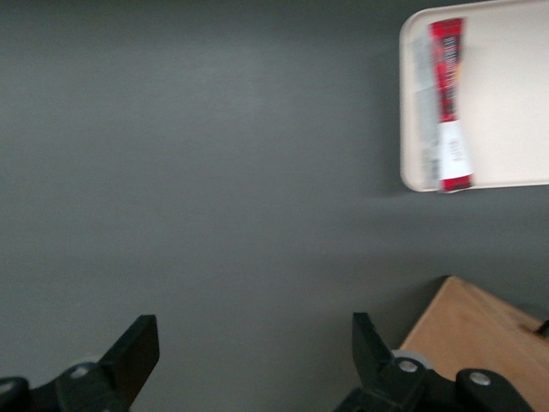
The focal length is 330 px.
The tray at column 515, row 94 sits 19.2 in from the camera.
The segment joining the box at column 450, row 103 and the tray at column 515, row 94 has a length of 6.4 in.
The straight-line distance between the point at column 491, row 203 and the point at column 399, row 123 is 7.8 in.
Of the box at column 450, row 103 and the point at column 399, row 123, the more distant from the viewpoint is the point at column 399, row 123.
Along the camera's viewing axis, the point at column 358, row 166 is 21.2 in out.
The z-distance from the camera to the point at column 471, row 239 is 21.4 in.
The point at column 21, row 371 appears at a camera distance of 28.6 in.
